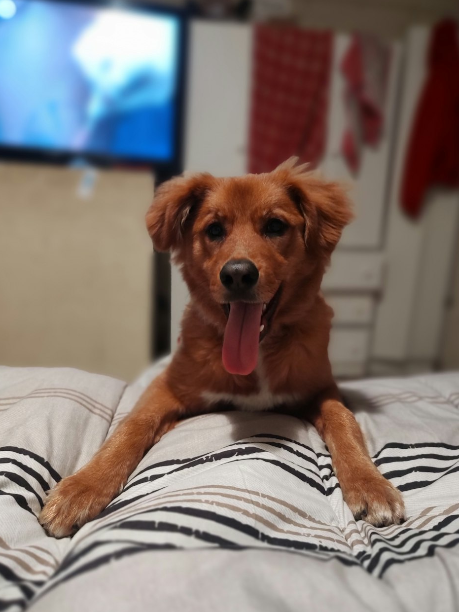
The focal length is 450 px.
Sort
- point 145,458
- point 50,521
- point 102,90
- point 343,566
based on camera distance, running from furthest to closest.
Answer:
point 102,90, point 145,458, point 50,521, point 343,566

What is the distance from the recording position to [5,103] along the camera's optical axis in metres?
2.26

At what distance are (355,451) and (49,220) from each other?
1.67m

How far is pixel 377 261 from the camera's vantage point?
263 centimetres

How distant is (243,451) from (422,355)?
7.80 feet

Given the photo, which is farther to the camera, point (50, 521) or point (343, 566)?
point (50, 521)

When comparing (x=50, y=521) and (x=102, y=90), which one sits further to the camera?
(x=102, y=90)

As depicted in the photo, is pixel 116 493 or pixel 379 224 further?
pixel 379 224

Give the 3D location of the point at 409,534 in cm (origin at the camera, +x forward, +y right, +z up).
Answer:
(64, 26, -33)

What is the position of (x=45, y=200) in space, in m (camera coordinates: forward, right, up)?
(1.97, -0.79, 0.45)

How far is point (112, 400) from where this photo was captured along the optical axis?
1080mm

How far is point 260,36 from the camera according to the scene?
7.70 ft

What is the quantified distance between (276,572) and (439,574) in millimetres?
200

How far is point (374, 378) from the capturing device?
54.0 inches

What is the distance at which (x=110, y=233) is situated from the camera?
1979 millimetres

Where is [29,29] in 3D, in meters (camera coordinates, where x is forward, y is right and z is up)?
(2.20, -0.95, 1.31)

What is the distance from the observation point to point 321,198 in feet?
3.03

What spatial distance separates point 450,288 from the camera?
2.82 m

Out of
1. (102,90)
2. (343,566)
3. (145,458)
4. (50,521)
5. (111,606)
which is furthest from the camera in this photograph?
(102,90)

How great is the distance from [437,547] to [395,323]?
90.5 inches

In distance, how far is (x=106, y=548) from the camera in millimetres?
503

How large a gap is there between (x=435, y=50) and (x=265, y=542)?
2.76m

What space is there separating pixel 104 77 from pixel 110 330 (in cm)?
131
